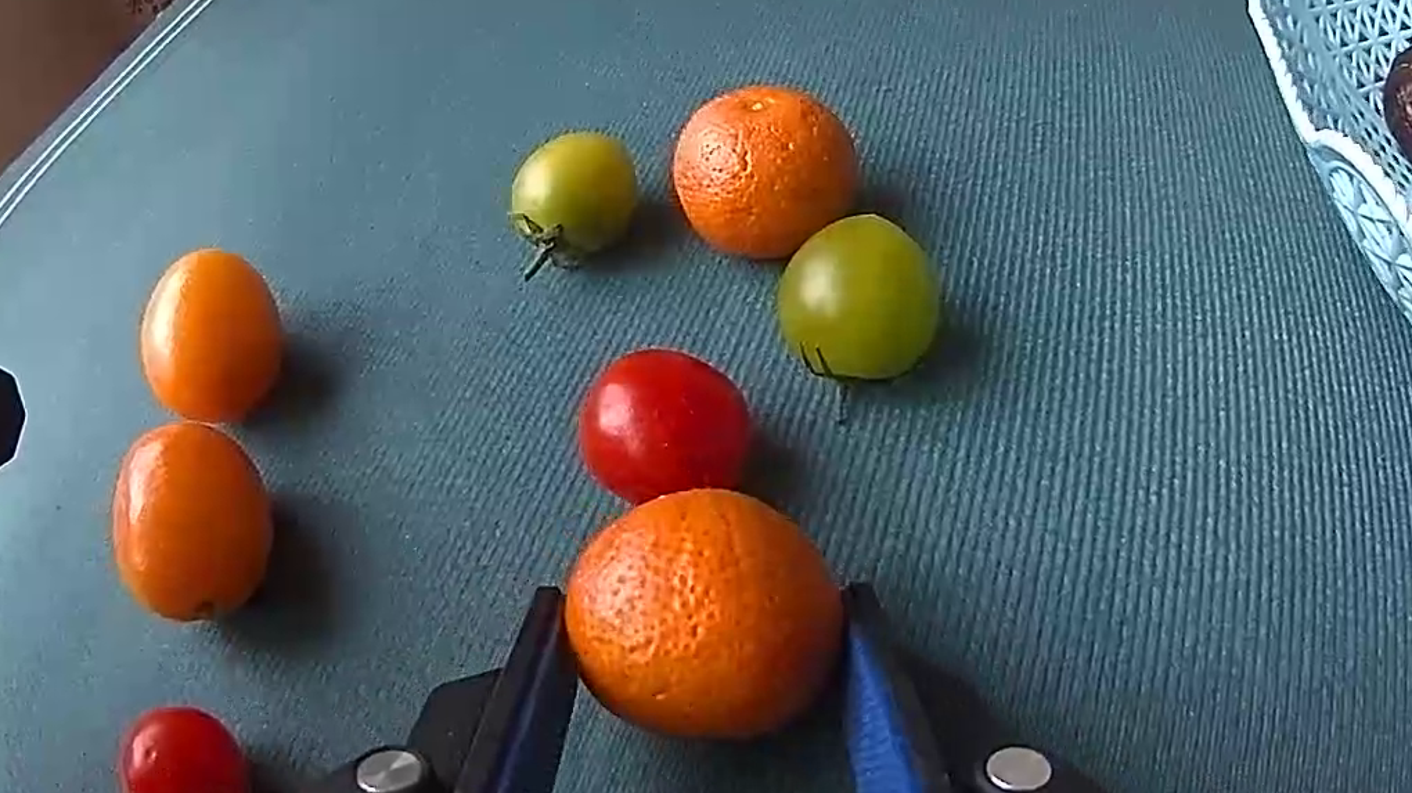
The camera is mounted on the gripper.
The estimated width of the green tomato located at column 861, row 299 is 2.9 cm.
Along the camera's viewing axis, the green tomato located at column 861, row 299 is 14.7 cm out.
